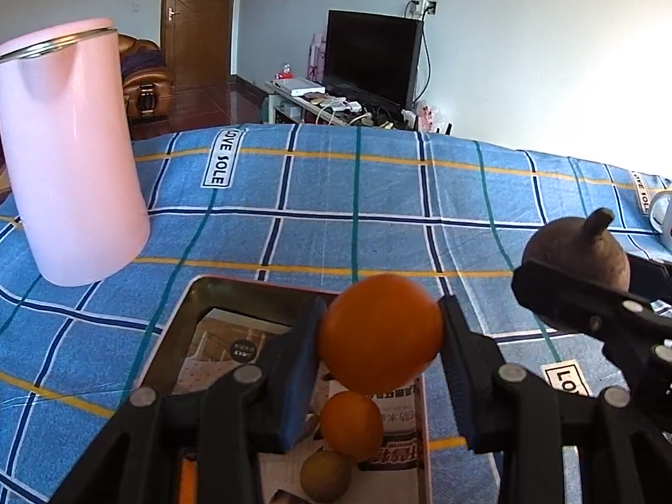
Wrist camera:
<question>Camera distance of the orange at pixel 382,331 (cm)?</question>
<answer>~9.5 centimetres</answer>
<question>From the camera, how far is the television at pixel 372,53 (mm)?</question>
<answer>~1704 millimetres</answer>
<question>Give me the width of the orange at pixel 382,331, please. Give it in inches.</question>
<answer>~1.5 inches</answer>
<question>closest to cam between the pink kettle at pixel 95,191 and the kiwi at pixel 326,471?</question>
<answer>The kiwi</answer>
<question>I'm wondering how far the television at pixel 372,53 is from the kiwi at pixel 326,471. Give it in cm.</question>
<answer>~183.0 centimetres</answer>
